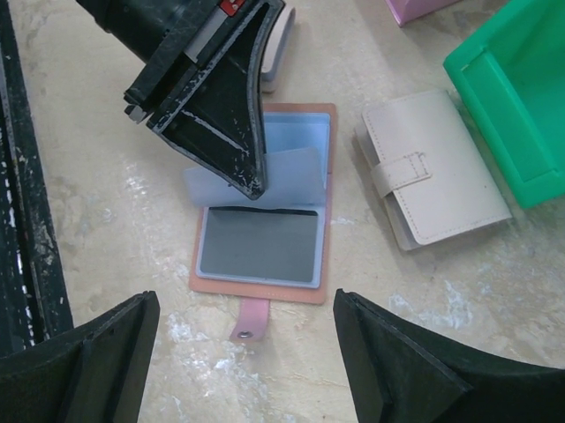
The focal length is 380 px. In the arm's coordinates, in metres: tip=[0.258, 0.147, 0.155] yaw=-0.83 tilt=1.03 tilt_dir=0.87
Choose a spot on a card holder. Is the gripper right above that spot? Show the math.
Card holder: at (259, 289)
Where the gripper would land: (285, 317)
Offset right in the picture: about -0.019 m
Offset up in the picture: about 0.021 m
Picture right, in the arm's axes = (cos(yaw), sin(yaw)) = (cos(-0.83), sin(-0.83)) = (0.675, -0.738)
Picture up, in the arm's axes = (-sin(yaw), cos(yaw)) = (0.738, 0.675)
Move = offset right * picture right + offset up * picture up = -0.019 * (0.675, -0.738) + 0.021 * (0.738, 0.675) = (0.003, 0.028) m
New position = tip + move = (0.258, 0.147) + (0.003, 0.028) = (0.261, 0.175) m
Distance to move = sqrt(0.003^2 + 0.028^2) = 0.028 m
Lined up (within 0.02 m)? 0.028 >= 0.02, so no
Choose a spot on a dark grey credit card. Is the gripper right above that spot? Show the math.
Dark grey credit card: at (263, 242)
Where the gripper would land: (285, 317)
Offset right in the picture: about -0.015 m
Offset up in the picture: about 0.057 m
Picture right, in the arm's axes = (cos(yaw), sin(yaw)) = (cos(-0.83), sin(-0.83)) = (0.675, -0.738)
Picture up, in the arm's axes = (-sin(yaw), cos(yaw)) = (0.738, 0.675)
Move = offset right * picture right + offset up * picture up = -0.015 * (0.675, -0.738) + 0.057 * (0.738, 0.675) = (0.032, 0.050) m
New position = tip + move = (0.258, 0.147) + (0.032, 0.050) = (0.290, 0.197) m
Distance to move = sqrt(0.032^2 + 0.050^2) = 0.059 m
Lined up (within 0.02 m)? 0.059 >= 0.02, so no
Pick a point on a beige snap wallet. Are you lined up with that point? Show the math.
Beige snap wallet: at (435, 167)
Where the gripper would land: (285, 317)
Offset right in the picture: about 0.109 m
Offset up in the picture: about 0.097 m
Picture right, in the arm's axes = (cos(yaw), sin(yaw)) = (cos(-0.83), sin(-0.83)) = (0.675, -0.738)
Picture up, in the arm's axes = (-sin(yaw), cos(yaw)) = (0.738, 0.675)
Move = offset right * picture right + offset up * picture up = 0.109 * (0.675, -0.738) + 0.097 * (0.738, 0.675) = (0.145, -0.015) m
New position = tip + move = (0.258, 0.147) + (0.145, -0.015) = (0.403, 0.132) m
Distance to move = sqrt(0.145^2 + (-0.015)^2) = 0.146 m
Lined up (within 0.02 m)? 0.146 >= 0.02, so no
